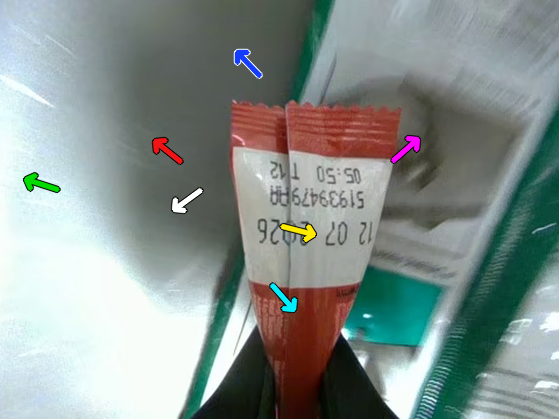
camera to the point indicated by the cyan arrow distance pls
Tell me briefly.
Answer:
Approximately 6.9 cm.
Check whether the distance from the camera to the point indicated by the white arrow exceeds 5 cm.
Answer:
yes
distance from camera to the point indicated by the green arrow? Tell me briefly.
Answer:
Estimated at 10.1 cm.
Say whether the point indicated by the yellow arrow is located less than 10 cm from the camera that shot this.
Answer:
yes
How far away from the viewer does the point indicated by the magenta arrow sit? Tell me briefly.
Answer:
About 10.0 cm from the camera.
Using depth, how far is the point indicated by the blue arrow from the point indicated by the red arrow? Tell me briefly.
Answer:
3.1 cm
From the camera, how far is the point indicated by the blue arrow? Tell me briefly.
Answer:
9.7 cm.
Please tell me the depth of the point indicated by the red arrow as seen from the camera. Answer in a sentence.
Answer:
Its depth is about 10.1 cm.
